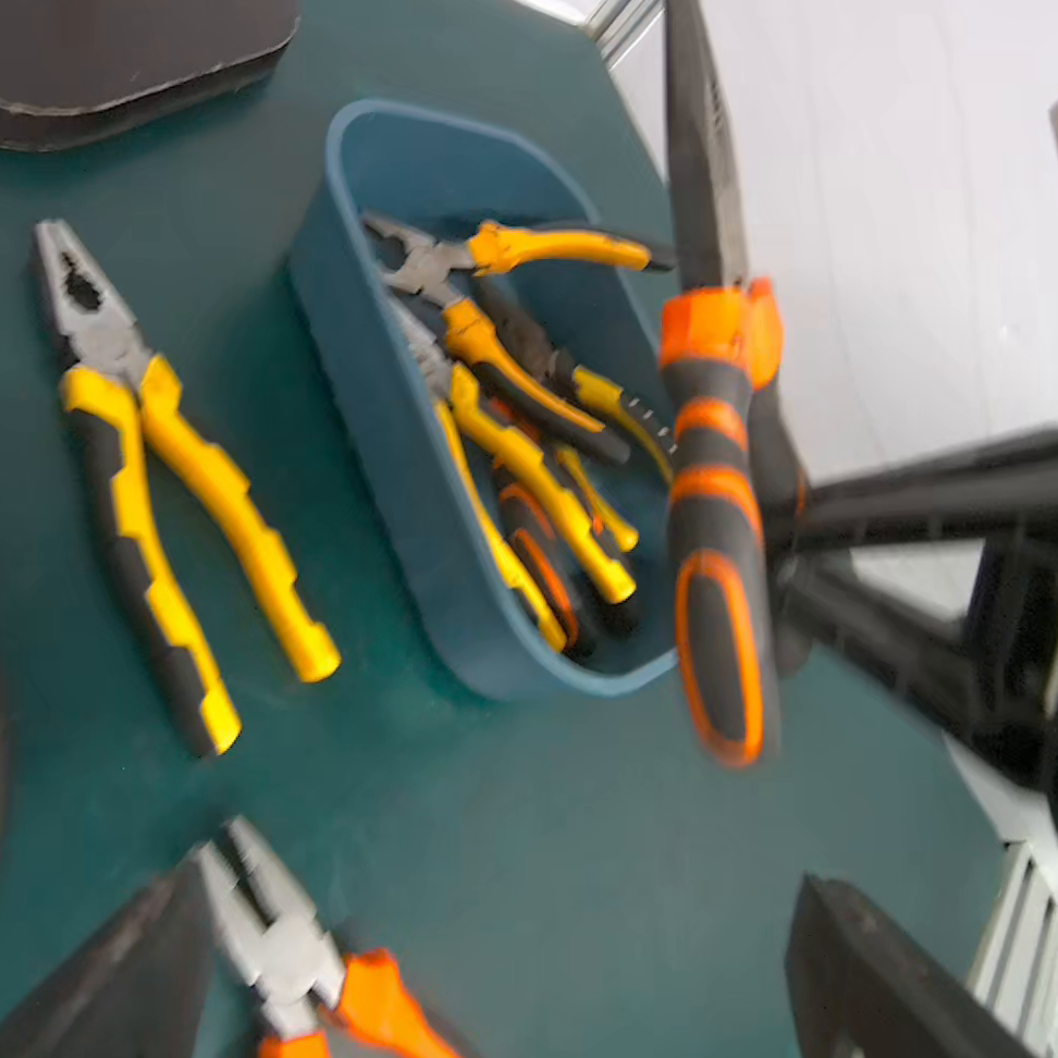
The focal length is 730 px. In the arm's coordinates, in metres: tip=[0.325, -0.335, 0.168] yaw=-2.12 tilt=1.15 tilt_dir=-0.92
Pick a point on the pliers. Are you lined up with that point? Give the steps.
Pliers: at (279, 948)
Spot straight below the gripper: (146, 958)
Offset right in the picture ≈ 0.030 m
Offset up in the picture ≈ 0.002 m
Picture right, in the arm's axes = (cos(yaw), sin(yaw)) = (cos(-2.12), sin(-2.12)) = (-0.522, -0.853)
Picture up, in the arm's axes = (-sin(yaw), cos(yaw)) = (0.853, -0.522)
Move = offset right * picture right + offset up * picture up = 0.030 * (-0.522, -0.853) + 0.002 * (0.853, -0.522) = (-0.014, -0.027) m
Target = tip + move = (0.325, -0.335) + (-0.014, -0.027) = (0.311, -0.362) m
Length of the move = sqrt((-0.014)^2 + (-0.027)^2) = 0.030 m
Lined up (within 0.02 m)? 0.030 >= 0.02, so no
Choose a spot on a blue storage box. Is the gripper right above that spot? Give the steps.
Blue storage box: at (431, 168)
Spot straight below the gripper: (146, 958)
Offset right in the picture ≈ 0.042 m
Offset up in the picture ≈ 0.300 m
Picture right, in the arm's axes = (cos(yaw), sin(yaw)) = (cos(-2.12), sin(-2.12)) = (-0.522, -0.853)
Picture up, in the arm's axes = (-sin(yaw), cos(yaw)) = (0.853, -0.522)
Move = offset right * picture right + offset up * picture up = 0.042 * (-0.522, -0.853) + 0.300 * (0.853, -0.522) = (0.234, -0.192) m
Target = tip + move = (0.325, -0.335) + (0.234, -0.192) = (0.559, -0.527) m
Length of the move = sqrt(0.234^2 + (-0.192)^2) = 0.303 m
Lined up (within 0.02 m)? 0.303 >= 0.02, so no
